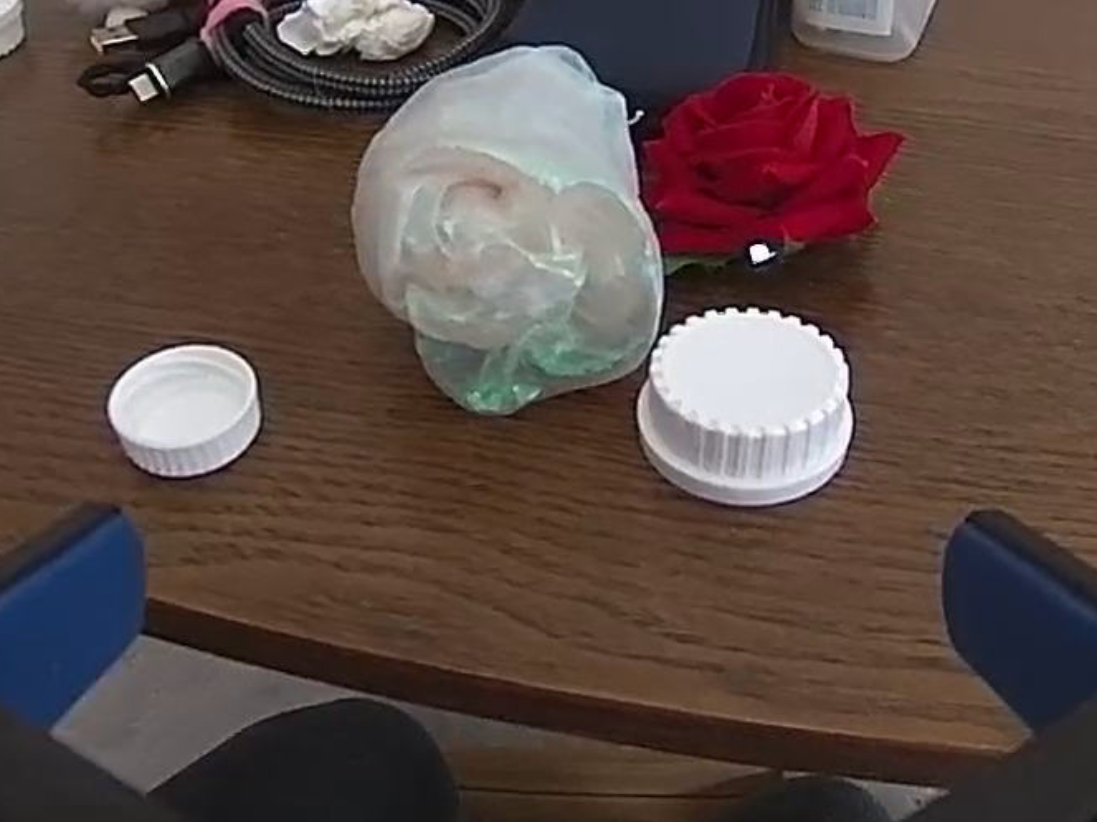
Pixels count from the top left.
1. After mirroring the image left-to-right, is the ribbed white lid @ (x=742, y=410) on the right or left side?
Left
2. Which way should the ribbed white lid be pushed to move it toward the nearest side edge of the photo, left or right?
Right
